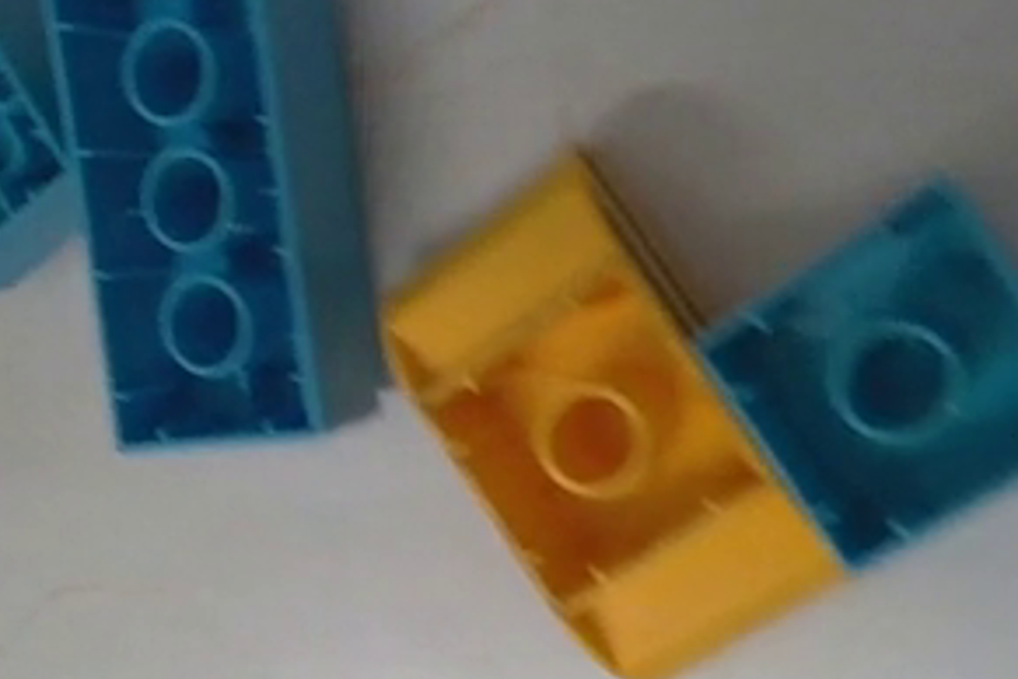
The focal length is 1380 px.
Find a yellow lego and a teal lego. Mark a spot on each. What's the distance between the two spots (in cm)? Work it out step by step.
Yellow lego: at (606, 470), depth: about 16.2 cm
Teal lego: at (904, 372), depth: about 14.7 cm
Difference in the image plane: about 3.1 cm
Depth difference = 16.2 - 14.7 = 1.5 cm
Distance = sqrt(difference in the image plane^2 + depth difference^2) = sqrt(3.1^2 + 1.5^2) = 3.4 cm
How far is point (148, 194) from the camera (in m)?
0.177
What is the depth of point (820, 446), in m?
0.153
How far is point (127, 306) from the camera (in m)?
0.184
